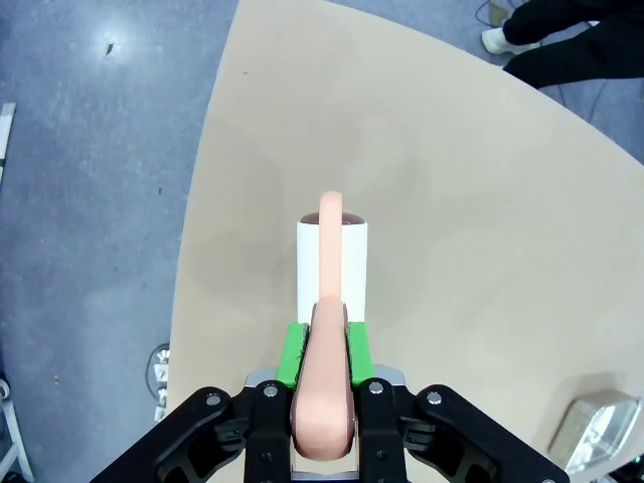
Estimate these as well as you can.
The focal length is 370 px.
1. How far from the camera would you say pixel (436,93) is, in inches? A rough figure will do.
12 in.
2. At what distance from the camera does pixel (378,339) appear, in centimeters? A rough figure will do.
32 cm.
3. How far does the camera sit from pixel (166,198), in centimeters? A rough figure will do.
101 cm.
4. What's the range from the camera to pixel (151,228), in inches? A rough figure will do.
40 in.
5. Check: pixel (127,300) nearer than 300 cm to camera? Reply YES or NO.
YES.
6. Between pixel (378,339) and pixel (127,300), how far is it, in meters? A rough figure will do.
0.97 m.
